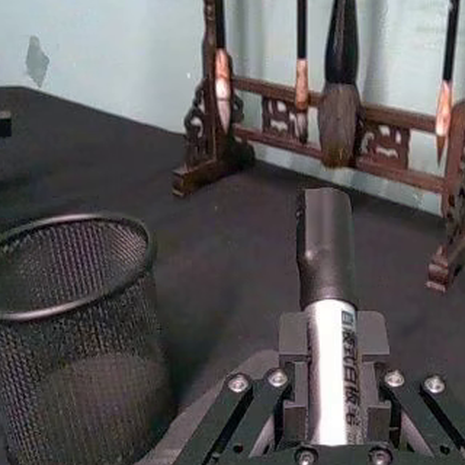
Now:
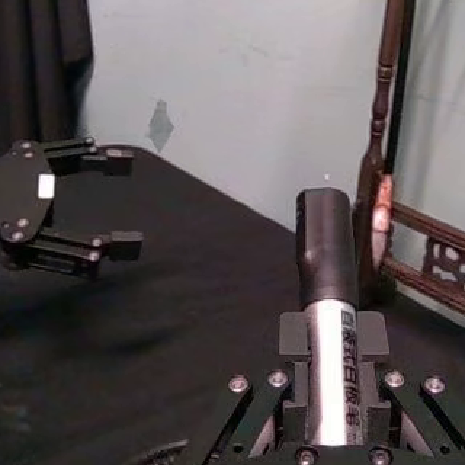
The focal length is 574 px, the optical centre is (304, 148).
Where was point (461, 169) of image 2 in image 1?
[288, 43]
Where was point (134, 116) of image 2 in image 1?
[10, 57]
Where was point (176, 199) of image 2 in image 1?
[59, 121]
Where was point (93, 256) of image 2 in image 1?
out of view
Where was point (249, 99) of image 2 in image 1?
[111, 18]
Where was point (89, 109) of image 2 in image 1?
out of view
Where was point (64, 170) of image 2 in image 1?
out of view
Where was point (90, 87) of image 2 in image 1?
out of view
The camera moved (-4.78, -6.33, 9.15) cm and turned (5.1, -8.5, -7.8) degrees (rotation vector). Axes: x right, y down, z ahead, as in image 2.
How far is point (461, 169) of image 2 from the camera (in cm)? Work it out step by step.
Match in image 1: (288, 43)
Lens distortion: small
Corrected for the turn = (288, 43) rotated by (-5.1, 8.5, 7.8) degrees = (384, 99)
Disparity in x = 384 - 461 = -77 px
Pixels from centre = 384 - 304 = 80 px
Depth = (focal length · move right - pixels from centre · move ahead) / disparity = (574 · (-4.78) - 80 · 9.15) / (-77) = (-2743.72 - 732) / (-77) = -3475.72 / (-77) = 45.1 cm
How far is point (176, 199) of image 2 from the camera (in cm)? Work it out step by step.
Match in image 1: (59, 121)
Lens distortion: small
Corrected for the turn = (59, 121) rotated by (-5.1, 8.5, 7.8) degrees = (157, 146)
Disparity in y = 146 - 199 = -53 px
Pixels from centre = 146 - 148 = -2 px
Depth = (focal length · move down - pixels from centre · move ahead) / disparity = (574 · (-6.33) - (-2) · 9.15) / (-53) = (-3633.42 - (-18.3)) / (-53) = -3615.12 / (-53) = 68.2 cm
